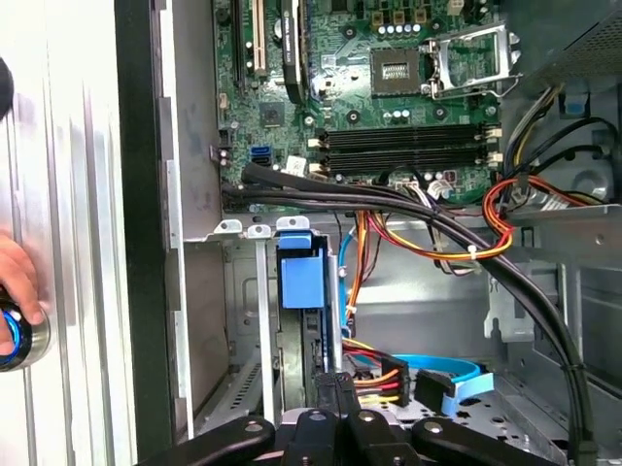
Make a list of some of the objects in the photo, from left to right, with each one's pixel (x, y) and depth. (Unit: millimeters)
- black RAM module: [289, 78], 273 mm
- blue plastic drive latch: [302, 278], 200 mm
- blue plastic drive latch: [302, 240], 196 mm
- black cable bundle: [304, 193], 270 mm
- blue flat cable: [348, 238], 289 mm
- green motherboard: [357, 51], 337 mm
- black RAM module: [358, 163], 332 mm
- red and yellow wire: [362, 232], 281 mm
- red and yellow wire: [376, 220], 280 mm
- red and yellow wire: [382, 388], 203 mm
- metal CPU socket bracket: [439, 86], 330 mm
- black RAM module: [439, 136], 329 mm
- blue flat cable: [478, 384], 167 mm
- black cable bundle: [523, 166], 315 mm
- black cable bundle: [569, 153], 333 mm

